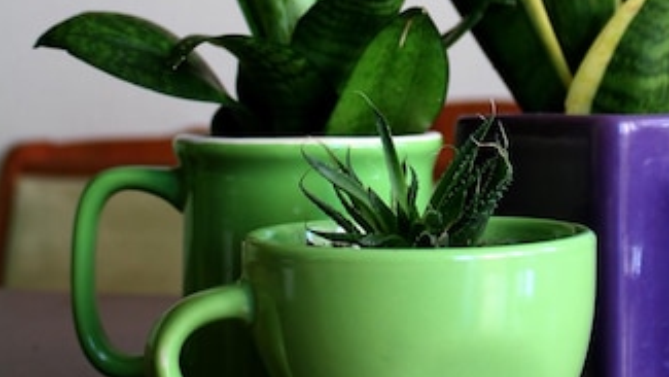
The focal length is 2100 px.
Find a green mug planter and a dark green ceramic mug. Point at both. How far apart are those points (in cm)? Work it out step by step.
Green mug planter: pixel (268, 101), depth ≈ 64.9 cm
Dark green ceramic mug: pixel (217, 240), depth ≈ 63.9 cm
Offset in the image plane ≈ 4.4 cm
Depth offset = 64.9 - 63.9 = 1.0 cm
Total distance = sqrt(offset in the image plane^2 + depth offset^2) = sqrt(4.4^2 + 1.0^2) = 4.5 cm
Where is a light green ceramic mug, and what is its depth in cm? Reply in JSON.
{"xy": [402, 361], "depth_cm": 54.6}
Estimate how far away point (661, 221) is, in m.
0.667
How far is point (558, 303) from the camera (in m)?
0.562
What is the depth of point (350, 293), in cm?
54.7
